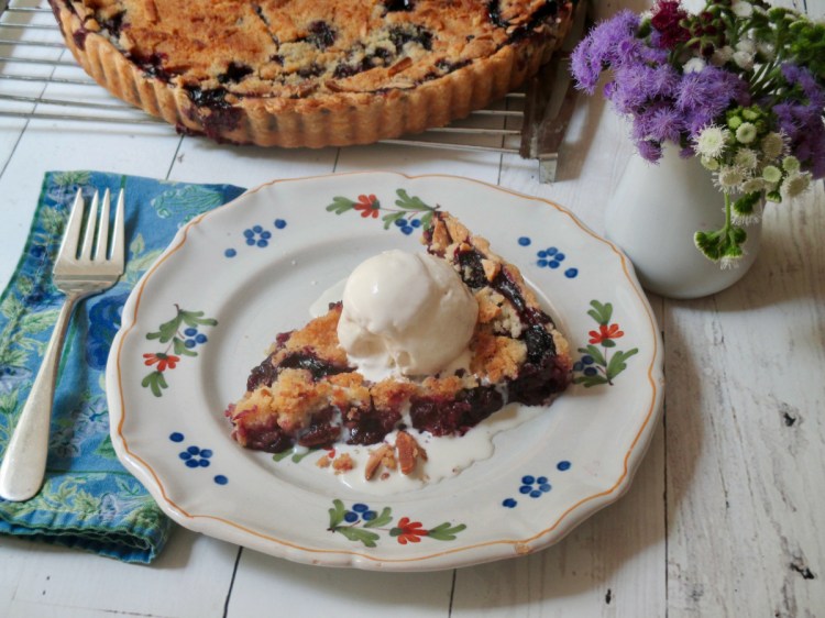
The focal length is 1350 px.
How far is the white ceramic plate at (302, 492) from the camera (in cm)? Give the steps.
Edges: (106, 374), (664, 374)
True size ≈ 23.5 cm
Size in the image = 664 - 106 = 558 px
Depth = focal length * true size / size in the image = 1350 * 23.5 / 558 = 56.9 cm
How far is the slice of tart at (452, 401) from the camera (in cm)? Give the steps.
Edges: (246, 449), (494, 252)
True size ≈ 13.1 cm
Size in the image = sqrt((494 - 246)^2 + (449 - 252)^2) = 317 px
Depth = focal length * true size / size in the image = 1350 * 13.1 / 317 = 55.8 cm
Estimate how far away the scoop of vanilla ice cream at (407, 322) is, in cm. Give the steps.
Edges: (340, 314), (478, 314)
True size ≈ 5.7 cm
Size in the image = 478 - 340 = 138 px
Depth = focal length * true size / size in the image = 1350 * 5.7 / 138 = 55.8 cm
